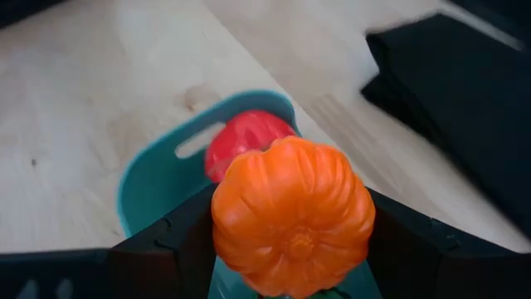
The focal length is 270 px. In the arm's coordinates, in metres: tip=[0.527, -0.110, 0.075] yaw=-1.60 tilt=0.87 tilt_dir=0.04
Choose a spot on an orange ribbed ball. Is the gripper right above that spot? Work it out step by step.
Orange ribbed ball: pixel (292, 213)
Going straight down, the gripper lands at: (292, 198)
Error right in the image ~ -0.001 m
Error up in the image ~ -0.017 m
Image right, in the arm's axes = (cos(yaw), sin(yaw)) = (cos(-1.60), sin(-1.60)) = (-0.029, -1.000)
Image up, in the arm's axes = (-sin(yaw), cos(yaw)) = (1.000, -0.029)
Move = error right * image right + error up * image up = -0.001 * (-0.029, -1.000) + (-0.017) * (1.000, -0.029) = (-0.017, 0.001) m
New position = tip + move = (0.527, -0.110) + (-0.017, 0.001) = (0.510, -0.109) m
Length of the move = sqrt((-0.017)**2 + 0.001**2) = 0.017 m
Lined up (within 0.02 m)? 0.017 < 0.02, so yes
